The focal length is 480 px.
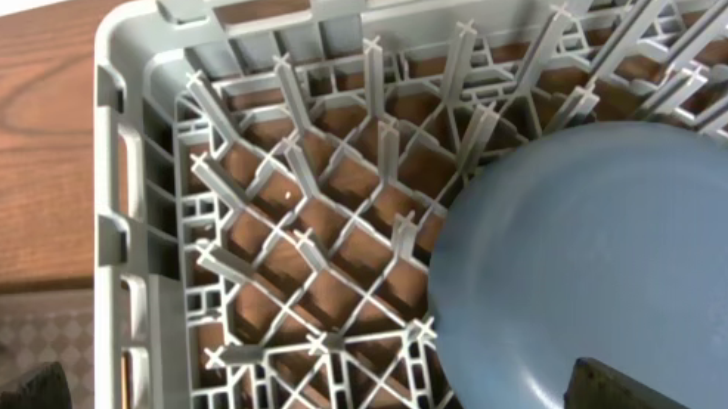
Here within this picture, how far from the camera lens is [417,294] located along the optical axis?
319 millimetres

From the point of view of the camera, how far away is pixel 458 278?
243 mm

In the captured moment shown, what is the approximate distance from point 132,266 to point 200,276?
0.224 ft

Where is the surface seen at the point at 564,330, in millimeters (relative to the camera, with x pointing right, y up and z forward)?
(90, -57, 221)

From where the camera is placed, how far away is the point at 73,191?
0.358m

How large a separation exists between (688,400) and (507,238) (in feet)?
0.325

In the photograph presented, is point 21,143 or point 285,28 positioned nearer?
point 285,28

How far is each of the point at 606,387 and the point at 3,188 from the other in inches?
17.16

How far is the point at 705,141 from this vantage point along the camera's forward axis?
0.249 metres

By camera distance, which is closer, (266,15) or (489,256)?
(489,256)

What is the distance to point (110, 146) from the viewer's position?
26.1 cm

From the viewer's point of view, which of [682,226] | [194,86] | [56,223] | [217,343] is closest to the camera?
[682,226]

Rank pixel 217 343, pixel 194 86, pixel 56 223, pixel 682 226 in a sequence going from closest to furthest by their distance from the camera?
pixel 682 226
pixel 194 86
pixel 217 343
pixel 56 223

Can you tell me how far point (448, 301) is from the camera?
245mm

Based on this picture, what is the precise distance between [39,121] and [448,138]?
1.087 feet

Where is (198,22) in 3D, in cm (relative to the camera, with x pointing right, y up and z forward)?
(-10.7, 11.7, 30.5)

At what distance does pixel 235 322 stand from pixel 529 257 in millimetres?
194

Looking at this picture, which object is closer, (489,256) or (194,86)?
(489,256)

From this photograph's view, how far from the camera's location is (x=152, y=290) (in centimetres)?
27.6

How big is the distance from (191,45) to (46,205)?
0.573ft

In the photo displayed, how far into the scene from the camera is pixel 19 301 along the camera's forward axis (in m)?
0.327

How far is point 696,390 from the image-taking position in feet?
0.689

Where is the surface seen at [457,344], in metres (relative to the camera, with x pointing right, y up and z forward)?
(0.045, -0.069, 0.238)
